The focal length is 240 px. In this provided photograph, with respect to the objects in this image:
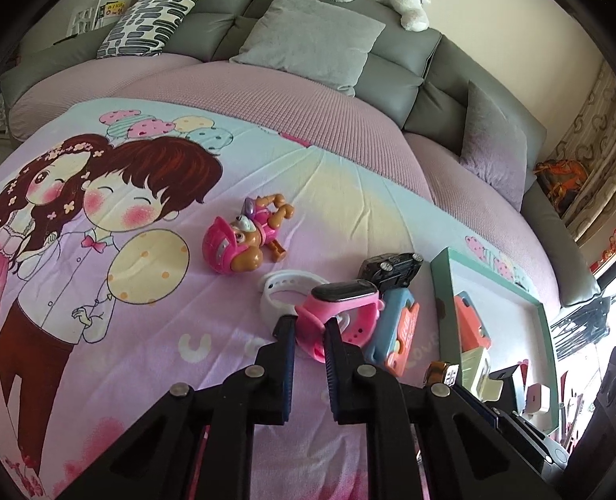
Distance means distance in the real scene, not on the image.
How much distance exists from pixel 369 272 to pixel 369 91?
0.786m

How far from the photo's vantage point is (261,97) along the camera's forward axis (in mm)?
406

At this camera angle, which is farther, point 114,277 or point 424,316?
point 424,316

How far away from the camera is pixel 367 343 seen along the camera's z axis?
0.149 m

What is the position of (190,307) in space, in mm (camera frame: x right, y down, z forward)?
(-77, 37, 143)

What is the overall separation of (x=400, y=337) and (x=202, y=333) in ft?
0.445

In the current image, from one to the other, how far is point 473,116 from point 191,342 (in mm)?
1012

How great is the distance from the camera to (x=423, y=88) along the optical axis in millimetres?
725

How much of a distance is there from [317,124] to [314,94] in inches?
7.45

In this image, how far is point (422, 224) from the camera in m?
0.300

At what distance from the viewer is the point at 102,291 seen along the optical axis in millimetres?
121

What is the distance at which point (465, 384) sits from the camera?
5.58 inches

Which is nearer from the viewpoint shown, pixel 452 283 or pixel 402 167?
pixel 452 283

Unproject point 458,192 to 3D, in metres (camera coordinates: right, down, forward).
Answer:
(0.355, -0.141, 0.486)

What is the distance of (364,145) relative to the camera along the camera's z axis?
417 millimetres

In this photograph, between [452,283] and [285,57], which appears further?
[285,57]

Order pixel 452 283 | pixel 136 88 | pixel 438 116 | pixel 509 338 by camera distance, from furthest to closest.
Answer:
pixel 438 116 → pixel 136 88 → pixel 509 338 → pixel 452 283

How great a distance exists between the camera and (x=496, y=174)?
66.4 centimetres

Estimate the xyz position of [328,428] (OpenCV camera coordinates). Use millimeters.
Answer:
(14, 113, 124)

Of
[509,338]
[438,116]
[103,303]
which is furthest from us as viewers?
[438,116]

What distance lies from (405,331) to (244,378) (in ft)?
0.443

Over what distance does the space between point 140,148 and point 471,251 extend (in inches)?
18.16

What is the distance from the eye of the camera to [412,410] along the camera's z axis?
61 mm
